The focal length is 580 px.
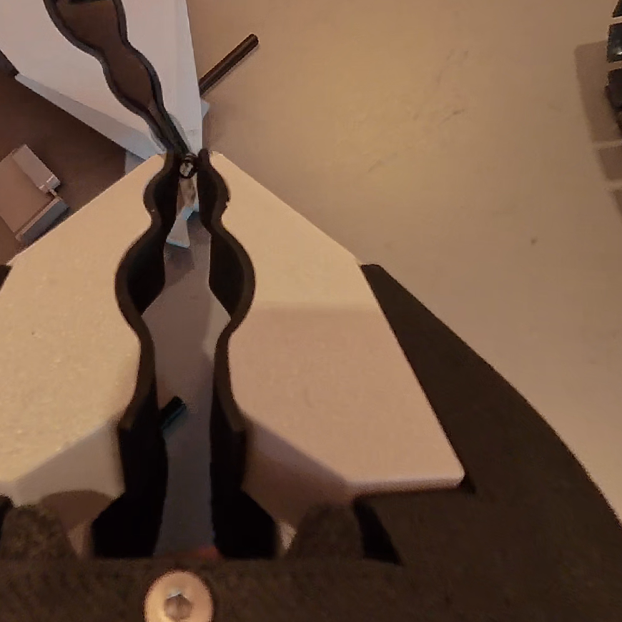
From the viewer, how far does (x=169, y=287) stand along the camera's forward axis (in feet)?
0.63

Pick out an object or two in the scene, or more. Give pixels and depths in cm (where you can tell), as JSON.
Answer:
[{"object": "table", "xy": [429, 120], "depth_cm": 19.8}, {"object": "small black pin", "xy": [187, 165]}]

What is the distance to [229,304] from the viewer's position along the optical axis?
108 mm

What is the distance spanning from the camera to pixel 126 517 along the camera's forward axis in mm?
169

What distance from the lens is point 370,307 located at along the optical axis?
0.302ft

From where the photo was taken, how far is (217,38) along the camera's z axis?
222 mm

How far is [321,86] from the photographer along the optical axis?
20.8cm
